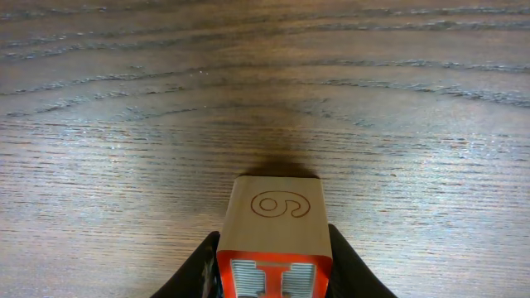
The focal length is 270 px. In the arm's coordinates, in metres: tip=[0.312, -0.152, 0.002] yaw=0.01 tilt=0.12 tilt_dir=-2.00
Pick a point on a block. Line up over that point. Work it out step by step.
Block: pixel (275, 259)
Where the gripper would land: (265, 218)
Offset right in the picture ≈ 0.005 m
Offset up in the picture ≈ 0.018 m, after correcting for the viewing angle (in raw pixels, the point is below the landing spot)
Picture right, in the arm's axes = (cos(yaw), sin(yaw)) = (cos(0.01), sin(0.01)) = (1.000, 0.010)
Picture up, in the arm's axes = (-sin(yaw), cos(yaw)) = (-0.010, 1.000)
Move = offset right × picture right + offset up × picture up = 0.005 × (1.000, 0.010) + 0.018 × (-0.010, 1.000) = (0.005, 0.018) m
Target = tip + move = (0.312, -0.152) + (0.005, 0.018) = (0.317, -0.134) m
Length of the move = √(0.005² + 0.018²) = 0.019 m
Lined up before the move (within 0.02 m)? 0.019 < 0.02, so yes
